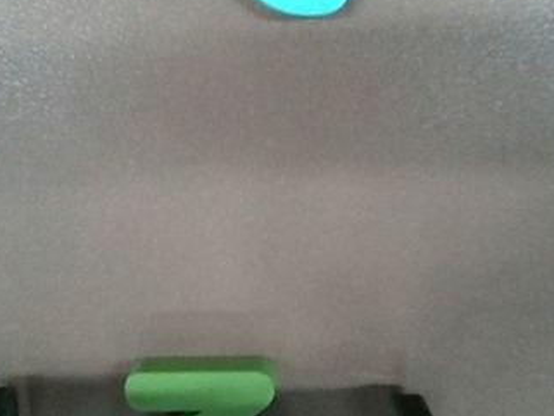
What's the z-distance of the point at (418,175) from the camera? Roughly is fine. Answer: 141 millimetres
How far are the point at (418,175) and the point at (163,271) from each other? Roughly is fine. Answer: 58 millimetres
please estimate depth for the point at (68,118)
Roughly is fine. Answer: 137 millimetres
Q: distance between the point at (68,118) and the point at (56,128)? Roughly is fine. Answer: 3 millimetres
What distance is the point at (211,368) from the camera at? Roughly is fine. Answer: 144 millimetres
